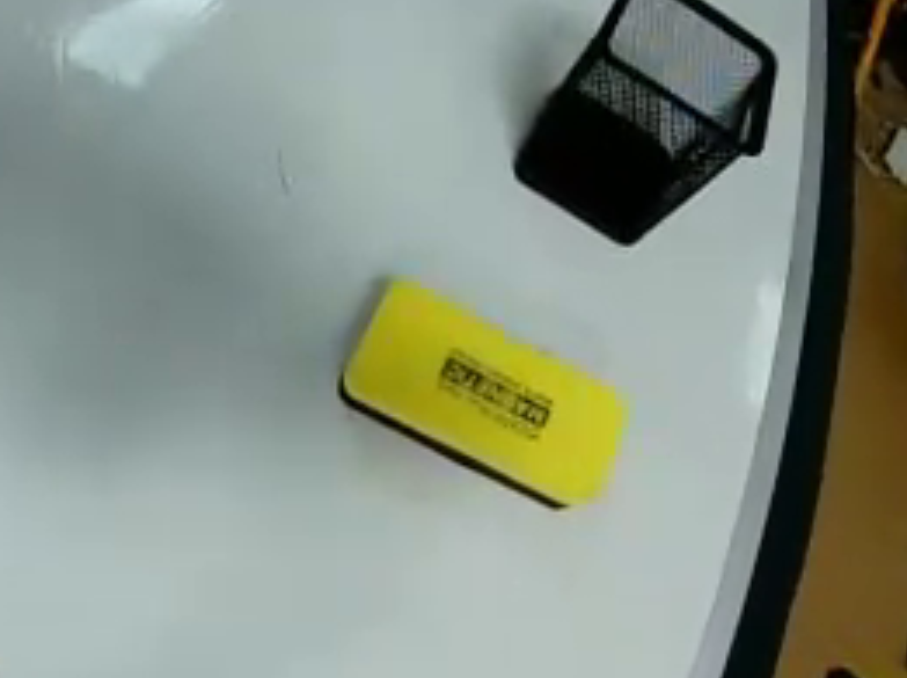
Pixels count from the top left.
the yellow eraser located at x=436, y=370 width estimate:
2.0in
